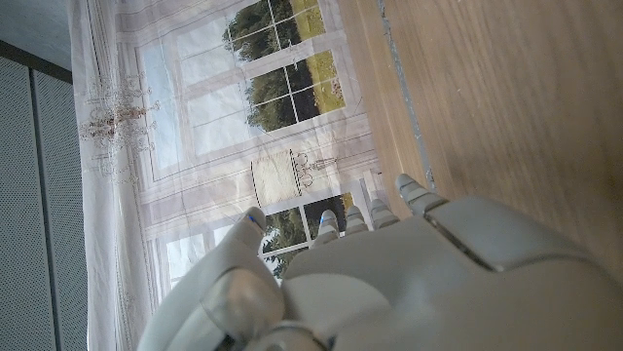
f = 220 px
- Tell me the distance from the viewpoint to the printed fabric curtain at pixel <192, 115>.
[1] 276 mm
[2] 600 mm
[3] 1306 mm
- 2
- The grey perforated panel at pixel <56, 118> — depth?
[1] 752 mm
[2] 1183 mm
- 2
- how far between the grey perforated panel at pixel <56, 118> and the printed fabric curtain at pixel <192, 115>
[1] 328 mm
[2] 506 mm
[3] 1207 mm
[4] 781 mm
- 3
